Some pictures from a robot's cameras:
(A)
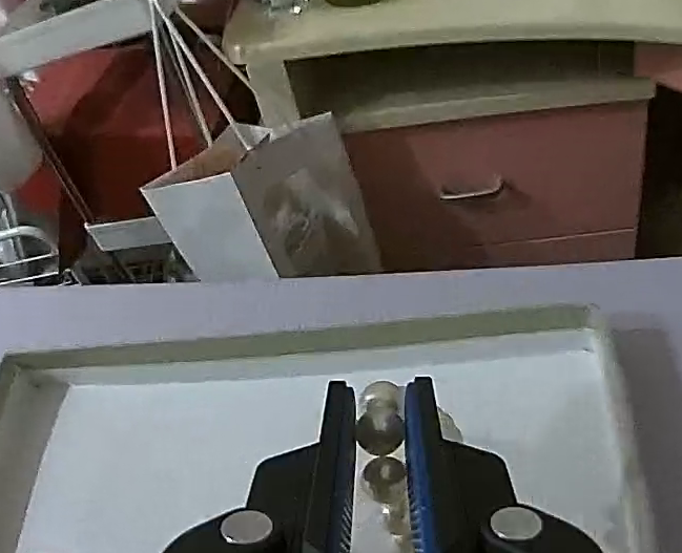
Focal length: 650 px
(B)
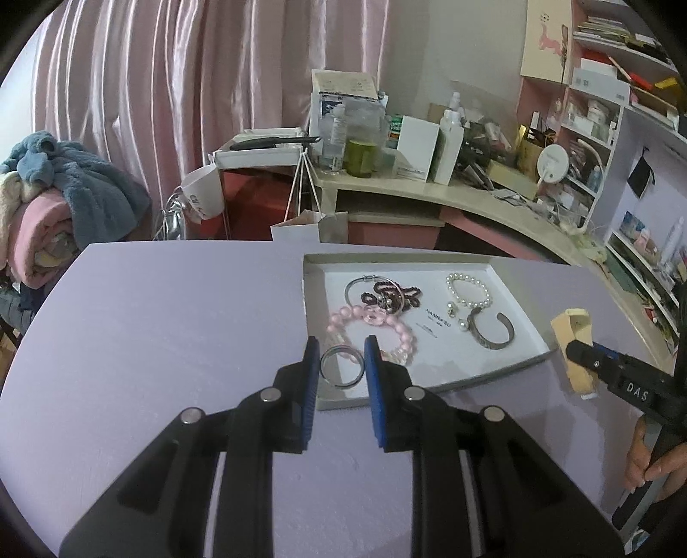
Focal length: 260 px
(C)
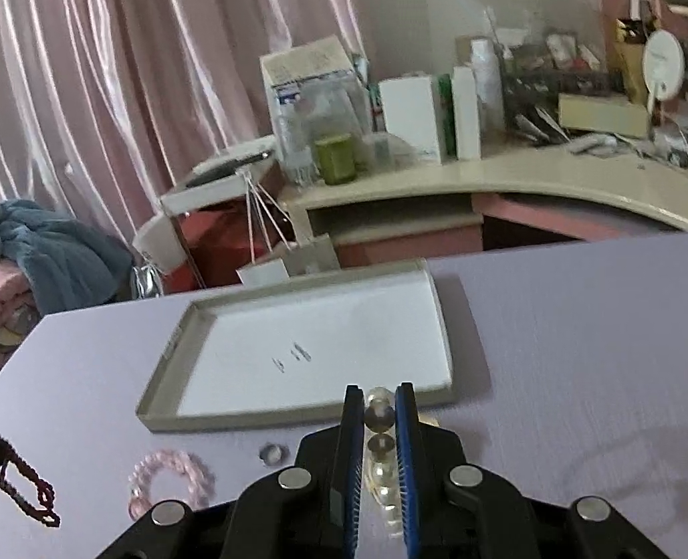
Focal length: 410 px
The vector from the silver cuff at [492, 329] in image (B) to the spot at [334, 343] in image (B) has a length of 20 cm.
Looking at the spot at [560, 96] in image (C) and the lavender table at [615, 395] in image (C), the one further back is the spot at [560, 96] in image (C).
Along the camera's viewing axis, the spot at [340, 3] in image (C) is 89 cm out.
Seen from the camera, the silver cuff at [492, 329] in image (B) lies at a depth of 30 cm.
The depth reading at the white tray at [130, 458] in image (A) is 28 cm.
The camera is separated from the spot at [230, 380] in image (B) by 22 cm.
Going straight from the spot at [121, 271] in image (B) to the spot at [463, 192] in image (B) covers 90 cm.
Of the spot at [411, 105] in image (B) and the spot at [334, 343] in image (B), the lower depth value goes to the spot at [334, 343] in image (B).
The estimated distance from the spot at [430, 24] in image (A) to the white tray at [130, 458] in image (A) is 43 cm.
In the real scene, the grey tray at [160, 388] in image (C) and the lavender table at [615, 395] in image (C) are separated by 43 cm, point to point.
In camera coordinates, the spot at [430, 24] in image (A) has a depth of 53 cm.
